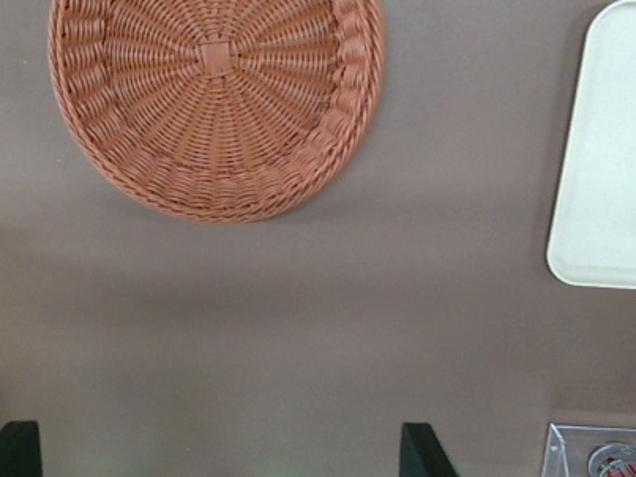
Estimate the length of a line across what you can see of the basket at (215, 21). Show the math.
Real size ≈ 29.2 cm
Edge pixels: (49, 45), (382, 45)
Size in pixels = 382 − 49 = 333 px
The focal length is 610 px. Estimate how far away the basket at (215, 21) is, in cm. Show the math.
Distance from the camera = focal length × real size ÷ size in pixels = 610 × 29.2 ÷ 333 = 53.5 cm
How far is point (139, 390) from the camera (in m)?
0.692
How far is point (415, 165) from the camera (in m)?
0.588
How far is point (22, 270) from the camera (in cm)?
66.1
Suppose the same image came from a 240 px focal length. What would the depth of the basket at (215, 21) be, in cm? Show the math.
Distance from the camera = focal length × real size ÷ size in pixels = 240 × 29.2 ÷ 333 = 21.0 cm
